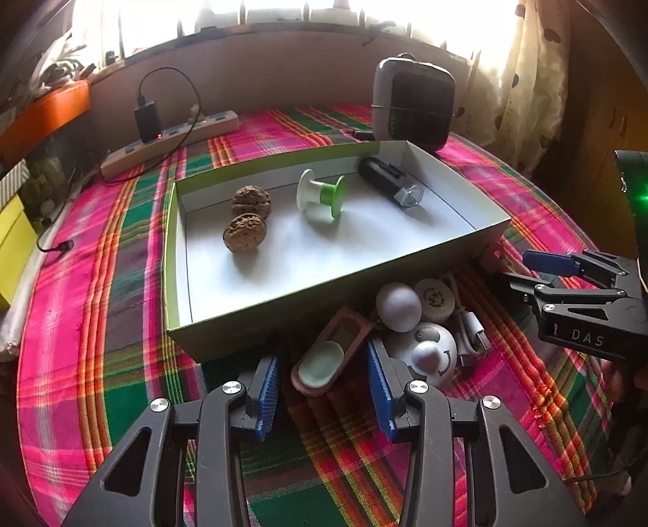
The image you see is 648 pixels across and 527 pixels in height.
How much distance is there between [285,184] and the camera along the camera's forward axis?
21.8cm

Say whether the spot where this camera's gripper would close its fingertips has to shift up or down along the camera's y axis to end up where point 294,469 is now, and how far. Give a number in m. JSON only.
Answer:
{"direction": "down", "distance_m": 0.053}

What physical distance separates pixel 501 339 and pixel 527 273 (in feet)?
0.287

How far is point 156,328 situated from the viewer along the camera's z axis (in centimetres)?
12.7

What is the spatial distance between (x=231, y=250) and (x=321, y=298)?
78 mm

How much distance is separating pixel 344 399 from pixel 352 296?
5.2 centimetres

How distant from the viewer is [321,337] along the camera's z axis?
4.39 inches

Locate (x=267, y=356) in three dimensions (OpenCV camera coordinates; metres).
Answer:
(-0.024, 0.034, 0.099)

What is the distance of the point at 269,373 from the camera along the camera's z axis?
89 mm

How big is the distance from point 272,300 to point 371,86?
63.7 centimetres

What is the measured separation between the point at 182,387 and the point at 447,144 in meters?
0.479

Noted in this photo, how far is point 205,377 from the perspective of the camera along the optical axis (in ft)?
0.370

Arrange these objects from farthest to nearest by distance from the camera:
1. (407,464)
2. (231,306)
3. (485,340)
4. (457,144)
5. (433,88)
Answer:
(457,144) → (433,88) → (231,306) → (485,340) → (407,464)

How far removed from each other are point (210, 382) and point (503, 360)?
17.2 centimetres

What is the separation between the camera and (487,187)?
26.2 centimetres

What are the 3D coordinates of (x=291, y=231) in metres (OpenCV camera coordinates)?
(-0.024, -0.032, 0.181)

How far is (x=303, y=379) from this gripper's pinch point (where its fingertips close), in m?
0.035

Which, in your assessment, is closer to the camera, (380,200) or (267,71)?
(380,200)

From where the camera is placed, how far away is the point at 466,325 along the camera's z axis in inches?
4.88

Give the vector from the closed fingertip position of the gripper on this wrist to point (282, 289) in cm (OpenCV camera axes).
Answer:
(-2.5, -2.6, 1.7)

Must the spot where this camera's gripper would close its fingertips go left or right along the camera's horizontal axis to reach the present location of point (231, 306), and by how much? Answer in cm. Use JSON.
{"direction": "left", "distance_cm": 5.4}

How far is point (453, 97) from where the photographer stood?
0.238 meters

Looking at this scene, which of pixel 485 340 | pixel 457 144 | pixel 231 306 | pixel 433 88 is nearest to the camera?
pixel 485 340

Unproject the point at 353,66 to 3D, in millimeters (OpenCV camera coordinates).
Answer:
(71, -496, 435)

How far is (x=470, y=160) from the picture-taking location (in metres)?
0.317

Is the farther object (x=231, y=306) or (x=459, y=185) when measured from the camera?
(x=459, y=185)

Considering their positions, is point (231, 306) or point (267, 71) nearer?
point (231, 306)
